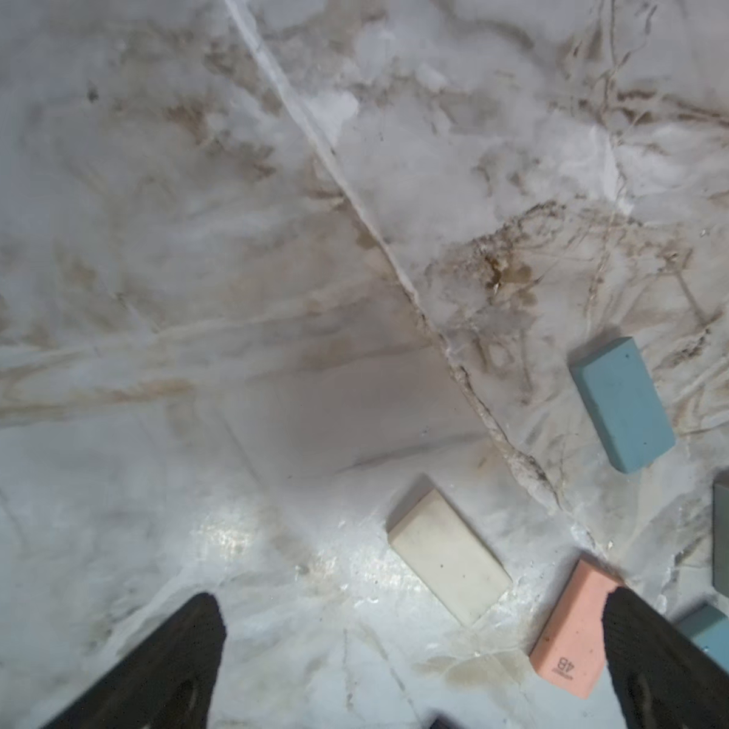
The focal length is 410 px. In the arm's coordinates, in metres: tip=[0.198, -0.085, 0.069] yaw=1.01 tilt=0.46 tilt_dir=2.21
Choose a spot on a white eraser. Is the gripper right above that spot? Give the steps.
White eraser: pixel (448, 548)
Going straight down, the gripper lands at: (384, 512)
Gap right in the image ≈ 0.025 m
Gap up in the image ≈ -0.015 m
Image right, in the arm's axes = (cos(yaw), sin(yaw)) = (cos(1.01), sin(1.01)) = (0.532, 0.847)
Image up, in the arm's axes = (-sin(yaw), cos(yaw)) = (-0.847, 0.532)
Move = gap right × image right + gap up × image up = 0.025 × (0.532, 0.847) + (-0.015) × (-0.847, 0.532) = (0.026, 0.013) m
New position = tip + move = (0.198, -0.085) + (0.026, 0.013) = (0.224, -0.072) m
Length of the move = √(0.026² + 0.013²) = 0.029 m
Lined up (within 0.02 m)? 0.029 ≥ 0.02, so no
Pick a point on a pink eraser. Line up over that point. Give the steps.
Pink eraser: pixel (569, 632)
Going straight down, the gripper lands at: (384, 512)
Gap right in the image ≈ 0.070 m
Gap up in the image ≈ -0.045 m
Image right, in the arm's axes = (cos(yaw), sin(yaw)) = (cos(1.01), sin(1.01)) = (0.532, 0.847)
Image up, in the arm's axes = (-sin(yaw), cos(yaw)) = (-0.847, 0.532)
Move = gap right × image right + gap up × image up = 0.070 × (0.532, 0.847) + (-0.045) × (-0.847, 0.532) = (0.075, 0.035) m
New position = tip + move = (0.198, -0.085) + (0.075, 0.035) = (0.273, -0.050) m
Length of the move = √(0.075² + 0.035²) = 0.083 m
Lined up before moving (within 0.02 m)? 0.083 ≥ 0.02, so no
